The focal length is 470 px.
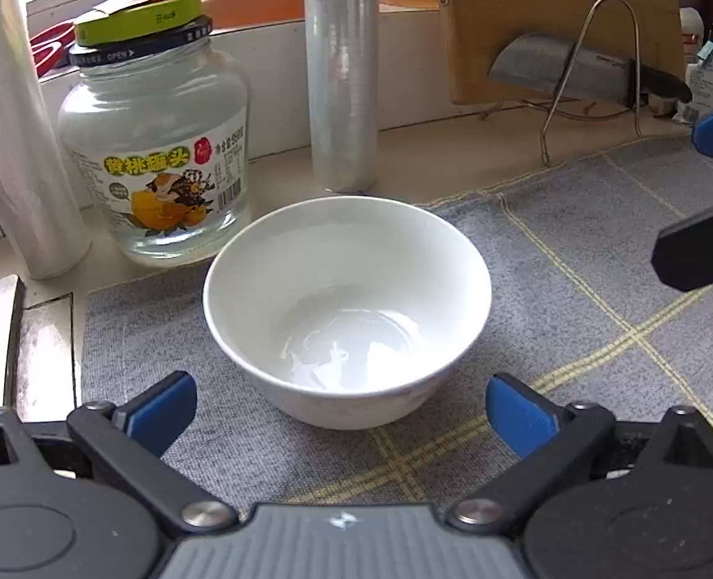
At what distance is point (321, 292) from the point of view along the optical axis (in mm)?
222

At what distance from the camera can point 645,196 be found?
1.055ft

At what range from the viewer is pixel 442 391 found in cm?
19.6

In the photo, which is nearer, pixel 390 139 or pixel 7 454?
pixel 7 454

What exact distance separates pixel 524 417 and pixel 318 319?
12.6 centimetres

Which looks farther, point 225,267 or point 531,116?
point 531,116

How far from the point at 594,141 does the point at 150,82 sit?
1.264 ft

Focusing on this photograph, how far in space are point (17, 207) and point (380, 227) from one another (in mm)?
213

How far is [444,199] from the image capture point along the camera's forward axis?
0.306 m

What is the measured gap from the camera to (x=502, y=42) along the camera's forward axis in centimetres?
29.7

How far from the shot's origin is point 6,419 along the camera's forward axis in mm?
75

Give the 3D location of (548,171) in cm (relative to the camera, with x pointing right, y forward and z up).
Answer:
(15.5, 34.3, 9.3)

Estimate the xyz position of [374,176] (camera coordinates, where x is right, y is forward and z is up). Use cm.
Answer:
(1.3, 32.6, 8.1)

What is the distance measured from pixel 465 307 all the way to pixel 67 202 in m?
0.241

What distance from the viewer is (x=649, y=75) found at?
1.162 feet

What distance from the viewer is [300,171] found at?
343mm

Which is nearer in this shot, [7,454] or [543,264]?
[7,454]

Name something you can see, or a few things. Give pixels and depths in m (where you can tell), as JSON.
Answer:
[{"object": "glass jar", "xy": [154, 159]}, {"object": "white bowl", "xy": [348, 306], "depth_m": 0.228}, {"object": "grey checked mat", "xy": [597, 297], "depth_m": 0.241}]
